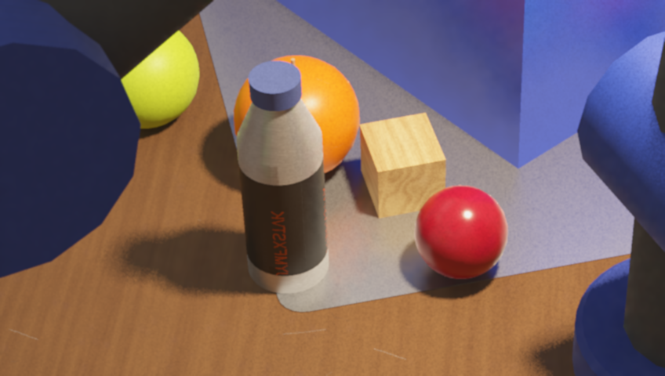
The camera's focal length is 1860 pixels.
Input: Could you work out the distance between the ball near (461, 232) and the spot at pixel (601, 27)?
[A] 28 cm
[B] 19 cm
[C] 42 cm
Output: [B]
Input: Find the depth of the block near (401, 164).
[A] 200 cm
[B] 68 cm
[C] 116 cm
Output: [C]
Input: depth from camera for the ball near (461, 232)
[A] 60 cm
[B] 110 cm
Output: [B]
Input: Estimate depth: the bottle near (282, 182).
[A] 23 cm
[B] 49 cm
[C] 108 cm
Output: [C]
